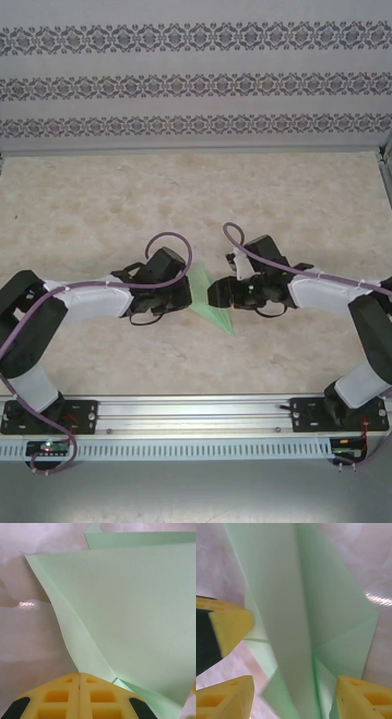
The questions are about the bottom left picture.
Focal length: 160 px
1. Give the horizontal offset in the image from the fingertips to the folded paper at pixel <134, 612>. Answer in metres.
Probably 0.035 m to the right.
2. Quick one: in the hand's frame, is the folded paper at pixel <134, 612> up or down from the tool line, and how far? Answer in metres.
You need 0.032 m up.
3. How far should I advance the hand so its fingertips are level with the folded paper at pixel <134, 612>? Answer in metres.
0.027 m more.
